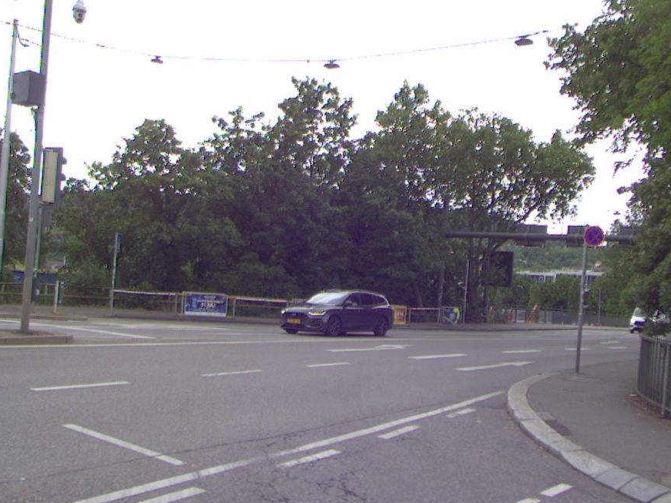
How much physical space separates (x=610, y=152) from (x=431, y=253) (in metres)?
30.5

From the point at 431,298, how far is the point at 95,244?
22349 millimetres

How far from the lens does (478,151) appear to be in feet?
155

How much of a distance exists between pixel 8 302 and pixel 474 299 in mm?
29589

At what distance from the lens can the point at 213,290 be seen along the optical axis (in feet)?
124

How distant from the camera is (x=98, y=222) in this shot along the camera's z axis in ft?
131

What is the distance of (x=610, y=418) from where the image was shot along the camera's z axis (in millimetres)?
9602

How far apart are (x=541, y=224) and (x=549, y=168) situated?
3294 mm

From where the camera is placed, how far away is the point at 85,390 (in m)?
8.61

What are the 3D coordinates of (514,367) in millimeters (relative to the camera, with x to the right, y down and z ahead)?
(4115, 2563, 17332)

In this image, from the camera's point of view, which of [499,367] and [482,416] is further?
[499,367]

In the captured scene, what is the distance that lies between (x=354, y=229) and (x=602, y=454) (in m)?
41.3

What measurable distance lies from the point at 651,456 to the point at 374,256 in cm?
3746

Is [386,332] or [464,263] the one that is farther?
[464,263]

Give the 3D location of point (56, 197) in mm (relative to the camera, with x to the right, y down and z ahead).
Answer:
(-4853, -900, 13331)

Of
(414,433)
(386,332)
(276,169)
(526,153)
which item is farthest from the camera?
(526,153)

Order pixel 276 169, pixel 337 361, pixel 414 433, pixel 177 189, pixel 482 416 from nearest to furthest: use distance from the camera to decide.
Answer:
pixel 414 433
pixel 482 416
pixel 337 361
pixel 177 189
pixel 276 169

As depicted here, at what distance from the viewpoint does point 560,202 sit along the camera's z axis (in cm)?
5206

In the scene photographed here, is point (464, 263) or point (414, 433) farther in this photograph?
point (464, 263)

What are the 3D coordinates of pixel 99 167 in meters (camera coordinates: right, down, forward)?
(-12.09, -4.10, 39.33)

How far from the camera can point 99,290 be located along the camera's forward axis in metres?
33.5

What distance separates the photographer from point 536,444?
8.36 metres

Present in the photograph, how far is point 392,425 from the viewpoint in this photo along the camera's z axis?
854 cm
